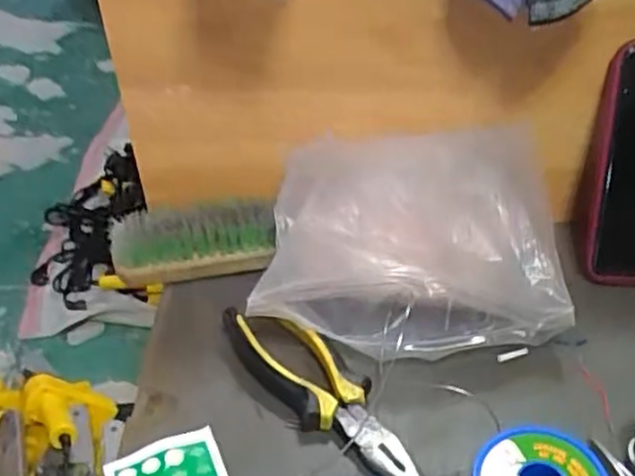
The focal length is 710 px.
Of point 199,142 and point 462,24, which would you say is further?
point 199,142

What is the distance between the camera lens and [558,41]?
0.467m

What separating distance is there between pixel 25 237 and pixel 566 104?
1633 mm

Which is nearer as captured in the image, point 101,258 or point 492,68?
point 492,68

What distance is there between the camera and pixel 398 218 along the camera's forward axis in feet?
1.523

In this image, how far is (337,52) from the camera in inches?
19.29

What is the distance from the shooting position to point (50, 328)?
163.4cm

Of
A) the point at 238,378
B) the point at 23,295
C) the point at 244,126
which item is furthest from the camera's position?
the point at 23,295

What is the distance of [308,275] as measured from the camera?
44.0 cm

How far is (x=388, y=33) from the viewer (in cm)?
48.2

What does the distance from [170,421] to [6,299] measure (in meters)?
1.439

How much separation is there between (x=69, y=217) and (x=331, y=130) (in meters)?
1.496

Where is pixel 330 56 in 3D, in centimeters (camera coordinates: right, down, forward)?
(1.1, -11.8, 49.3)

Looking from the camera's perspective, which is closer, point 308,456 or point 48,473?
point 308,456

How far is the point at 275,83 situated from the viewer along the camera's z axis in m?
0.505

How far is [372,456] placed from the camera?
396 millimetres

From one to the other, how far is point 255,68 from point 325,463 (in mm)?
264

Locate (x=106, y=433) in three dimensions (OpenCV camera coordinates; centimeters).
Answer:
(-29.6, 27.9, 103.1)

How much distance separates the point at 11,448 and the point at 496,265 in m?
0.699

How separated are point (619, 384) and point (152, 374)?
0.302 m

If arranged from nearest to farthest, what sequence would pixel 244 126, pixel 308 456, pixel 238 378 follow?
1. pixel 308 456
2. pixel 238 378
3. pixel 244 126

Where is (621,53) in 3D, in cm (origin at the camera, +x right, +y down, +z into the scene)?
(20.8, -12.6, 48.1)

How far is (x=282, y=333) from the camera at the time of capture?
0.474 meters
